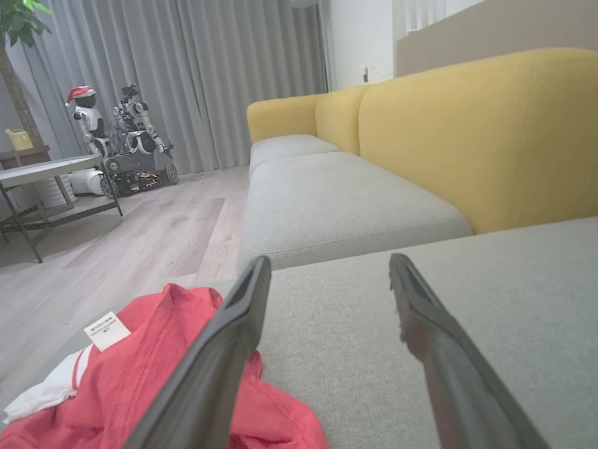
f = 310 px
How far back from the lens is the spot at (156, 252) (meters)?
about 1.62 m
how about the spot at (78, 277), is it farther than 0.66 m from the camera
Reply YES or NO.
YES
How far is the spot at (387, 203) from where the picture was taken (meters)?
about 0.75 m
